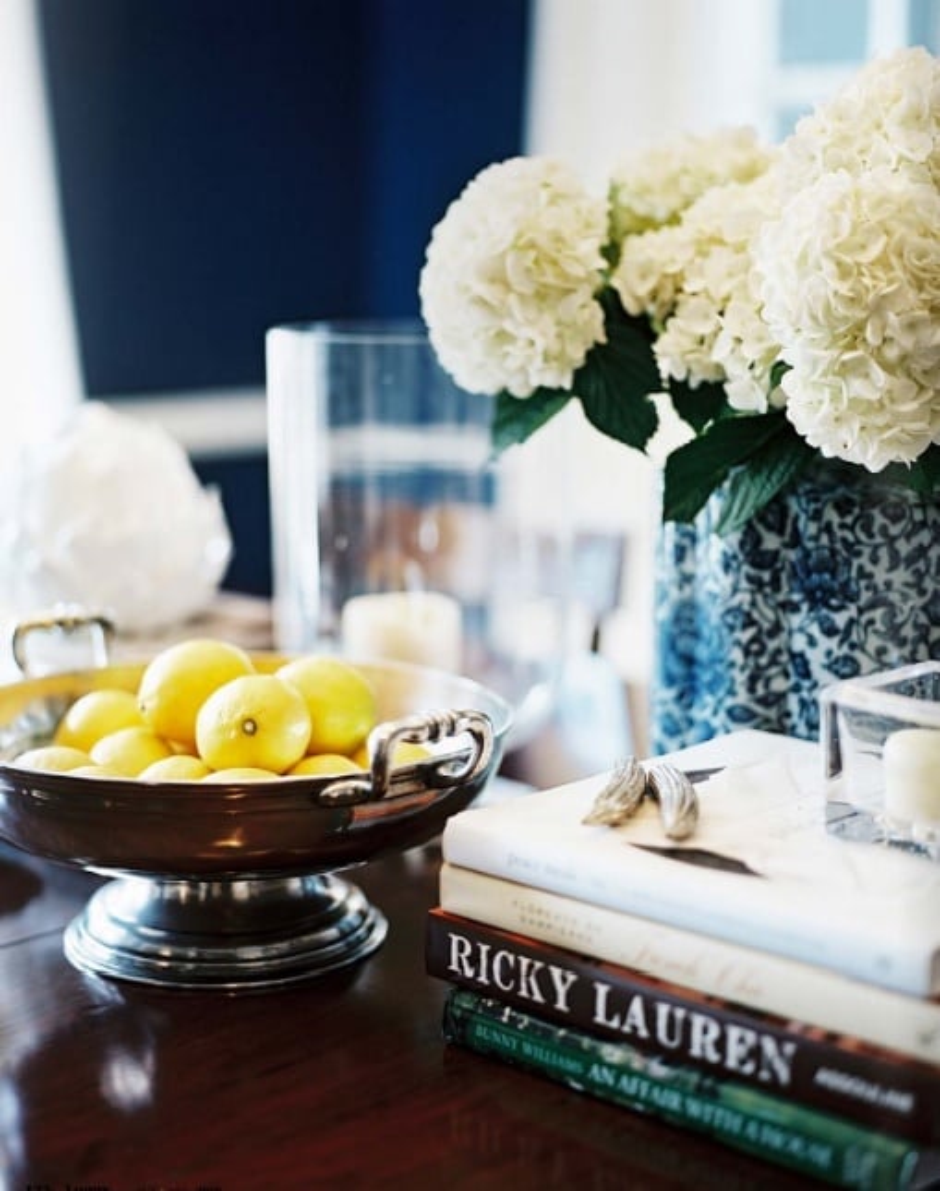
> Which has the lower depth value, the white pillar candle at (405,628) or point (671,878)?
[A] point (671,878)
[B] the white pillar candle at (405,628)
[A]
> Could you check if the glass candle holder at (407,517) is closer to the camera than 3 ft?
[A] No
[B] Yes
[A]
> Along the viewing direction, how far away is the silver shell-shaped ornament at (673,800)?
[A] 1 ft
[B] 2 ft
[C] 4 ft
[C]
> At what distance from the camera does the bowl pedestal base appear?
[A] 2 ft
[B] 4 ft
[B]
